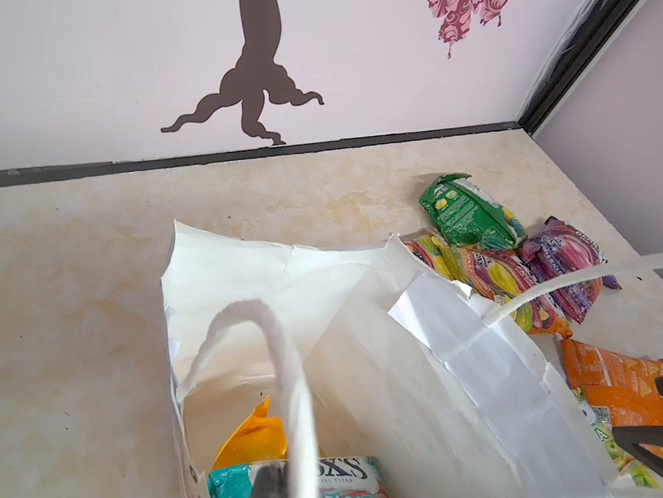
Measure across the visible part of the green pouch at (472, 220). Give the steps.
Actual size ≈ 13.0 cm
Endpoints: (432, 185), (505, 249)
Size in the image = √((505 − 432)² + (249 − 185)²) = 97 px
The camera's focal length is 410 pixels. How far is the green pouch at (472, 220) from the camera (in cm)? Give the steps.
Distance from the camera = focal length × actual size ÷ size in the image = 410 × 13.0 ÷ 97 = 54.9 cm
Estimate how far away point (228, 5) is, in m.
0.487
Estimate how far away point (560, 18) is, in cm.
70.8
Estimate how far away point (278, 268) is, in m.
0.213
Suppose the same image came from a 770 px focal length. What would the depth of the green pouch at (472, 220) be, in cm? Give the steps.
Distance from the camera = focal length × actual size ÷ size in the image = 770 × 13.0 ÷ 97 = 103.2 cm
